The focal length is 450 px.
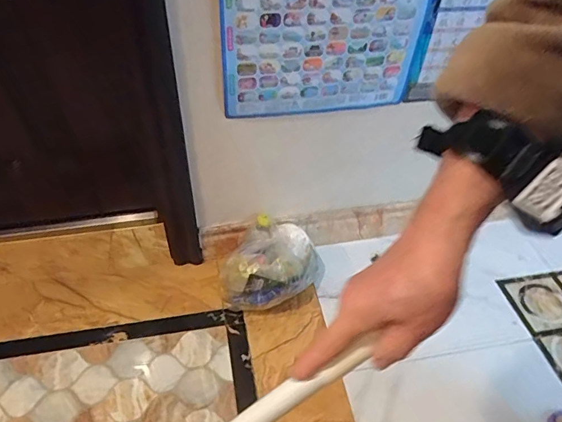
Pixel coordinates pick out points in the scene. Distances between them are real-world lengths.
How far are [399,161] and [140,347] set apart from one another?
0.83 m

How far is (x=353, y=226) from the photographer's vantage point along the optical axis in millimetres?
1314

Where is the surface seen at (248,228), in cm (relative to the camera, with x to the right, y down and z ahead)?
(-9.0, 4.9, 123.6)

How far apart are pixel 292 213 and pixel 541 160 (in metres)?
0.94

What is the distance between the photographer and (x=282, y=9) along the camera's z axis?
0.81 metres

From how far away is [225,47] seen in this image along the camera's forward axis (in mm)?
843

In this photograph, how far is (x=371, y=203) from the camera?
1.29m

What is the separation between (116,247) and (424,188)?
92.4cm

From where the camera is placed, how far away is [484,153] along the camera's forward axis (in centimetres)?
30.8

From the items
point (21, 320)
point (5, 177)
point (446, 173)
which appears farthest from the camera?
point (5, 177)

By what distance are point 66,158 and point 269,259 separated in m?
0.81

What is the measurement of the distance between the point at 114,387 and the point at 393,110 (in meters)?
0.94

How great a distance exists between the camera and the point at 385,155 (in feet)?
3.94

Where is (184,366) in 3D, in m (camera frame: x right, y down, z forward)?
(-0.232, 0.374, 1.066)

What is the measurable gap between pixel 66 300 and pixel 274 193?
24.58 inches

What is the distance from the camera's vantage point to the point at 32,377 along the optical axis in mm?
1025

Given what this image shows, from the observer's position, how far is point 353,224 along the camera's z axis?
4.304ft

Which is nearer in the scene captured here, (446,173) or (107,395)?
(446,173)

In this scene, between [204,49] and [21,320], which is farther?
[21,320]

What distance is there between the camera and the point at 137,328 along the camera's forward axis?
1.13 m

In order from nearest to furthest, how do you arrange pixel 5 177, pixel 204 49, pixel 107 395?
pixel 204 49 < pixel 107 395 < pixel 5 177

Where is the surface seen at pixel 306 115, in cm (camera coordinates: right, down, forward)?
(5.7, -21.6, 101.5)

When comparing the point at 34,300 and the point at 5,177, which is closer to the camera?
the point at 34,300
